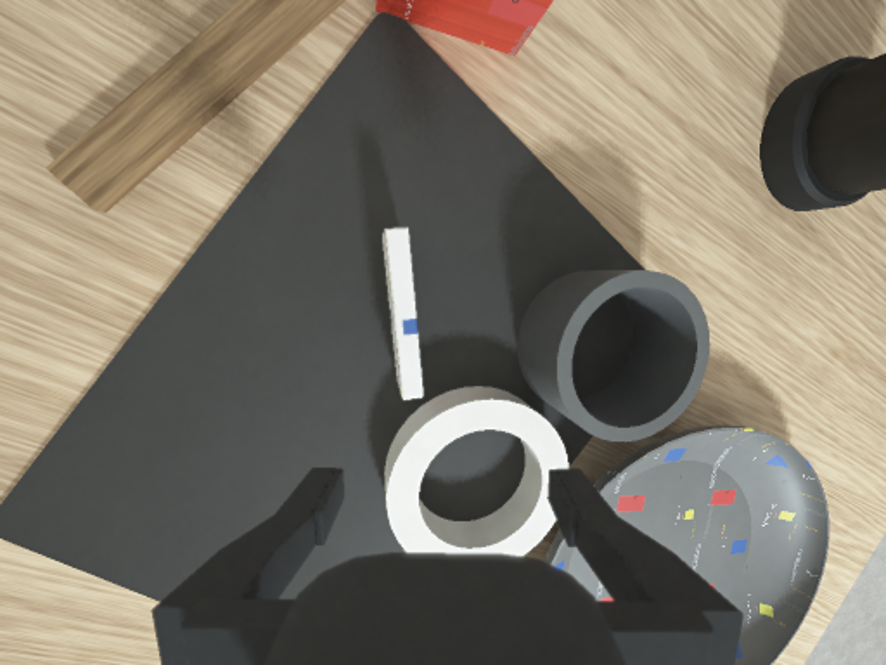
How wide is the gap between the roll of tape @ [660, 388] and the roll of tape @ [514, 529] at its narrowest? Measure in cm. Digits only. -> 0.9
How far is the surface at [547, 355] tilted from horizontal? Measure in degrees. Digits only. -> 90
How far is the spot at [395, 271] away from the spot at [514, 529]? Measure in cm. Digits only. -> 17.3
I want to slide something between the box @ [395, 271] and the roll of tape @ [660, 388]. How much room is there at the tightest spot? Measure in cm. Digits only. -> 6.6
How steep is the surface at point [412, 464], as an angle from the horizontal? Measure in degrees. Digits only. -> 0
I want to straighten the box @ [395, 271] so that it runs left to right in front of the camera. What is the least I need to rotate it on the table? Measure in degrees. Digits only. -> 86
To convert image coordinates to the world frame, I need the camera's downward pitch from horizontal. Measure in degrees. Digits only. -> 74
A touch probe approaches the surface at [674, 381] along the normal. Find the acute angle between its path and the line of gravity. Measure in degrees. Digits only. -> 90
